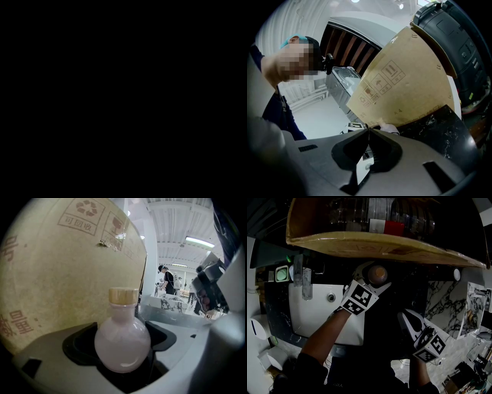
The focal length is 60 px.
Prompt: Find the distance between the bottle located at column 122, row 345 and the camera. Round it.
Response: I'd say 6 cm.

Prompt: The spot at pixel column 121, row 262 — depth? Round it.
Response: About 12 cm.

Prompt: Between the spot at pixel column 106, row 282 and the bottle located at column 122, row 345, what's the distance? Round it.
Response: About 10 cm apart.

Prompt: Who is nearer to the camera, the spot at pixel column 146, row 244 or the spot at pixel column 86, row 270?
Response: The spot at pixel column 86, row 270 is nearer the lens.

